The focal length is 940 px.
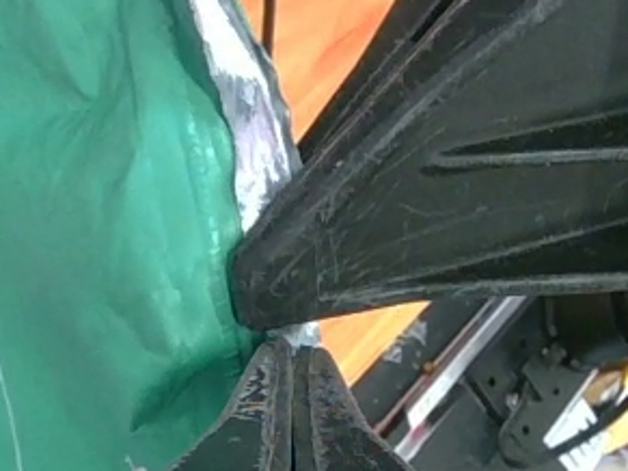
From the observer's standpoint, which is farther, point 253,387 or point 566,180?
point 566,180

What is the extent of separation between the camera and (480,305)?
2.030 feet

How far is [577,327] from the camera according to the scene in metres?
0.61

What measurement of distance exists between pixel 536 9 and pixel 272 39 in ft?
1.49

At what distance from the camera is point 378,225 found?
0.468 ft

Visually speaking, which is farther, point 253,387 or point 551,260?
point 551,260

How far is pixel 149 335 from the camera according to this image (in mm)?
143

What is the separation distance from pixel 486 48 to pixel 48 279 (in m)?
0.08

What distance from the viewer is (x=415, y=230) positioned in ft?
0.48

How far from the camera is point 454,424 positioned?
58.0 cm

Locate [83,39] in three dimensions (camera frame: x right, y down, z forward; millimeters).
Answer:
(-35, -29, 141)

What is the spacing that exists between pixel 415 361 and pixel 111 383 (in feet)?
1.45

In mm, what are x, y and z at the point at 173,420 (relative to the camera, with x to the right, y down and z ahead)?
(-23, 30, 149)

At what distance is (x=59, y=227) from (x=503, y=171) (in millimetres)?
72

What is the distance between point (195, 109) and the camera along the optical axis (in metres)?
0.14

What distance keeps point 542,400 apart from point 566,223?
1.566 ft

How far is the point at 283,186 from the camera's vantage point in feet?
0.48

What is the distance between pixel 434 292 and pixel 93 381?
5.8 cm

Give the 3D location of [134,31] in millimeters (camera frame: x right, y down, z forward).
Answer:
(-26, -30, 136)

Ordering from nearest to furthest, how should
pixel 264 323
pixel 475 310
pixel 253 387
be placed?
1. pixel 253 387
2. pixel 264 323
3. pixel 475 310

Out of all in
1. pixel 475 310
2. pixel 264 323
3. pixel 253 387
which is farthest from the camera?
pixel 475 310

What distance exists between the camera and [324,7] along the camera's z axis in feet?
1.99
